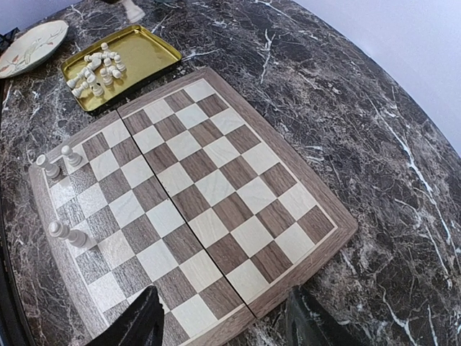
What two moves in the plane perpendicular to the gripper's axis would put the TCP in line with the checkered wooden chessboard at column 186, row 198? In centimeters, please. Left: 3.8cm, down: 3.9cm.
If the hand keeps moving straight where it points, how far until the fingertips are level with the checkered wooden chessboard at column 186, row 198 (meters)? 0.145m.
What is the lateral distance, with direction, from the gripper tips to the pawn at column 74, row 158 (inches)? Left: 6.7in.
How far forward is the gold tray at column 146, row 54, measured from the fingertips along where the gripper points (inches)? 14.4in.
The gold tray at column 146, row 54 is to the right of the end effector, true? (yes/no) No.
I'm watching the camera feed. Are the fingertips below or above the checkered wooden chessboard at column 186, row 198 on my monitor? Below.
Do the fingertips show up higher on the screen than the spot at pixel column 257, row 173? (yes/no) No.
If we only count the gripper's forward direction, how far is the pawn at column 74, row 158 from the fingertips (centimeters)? 16.7cm.
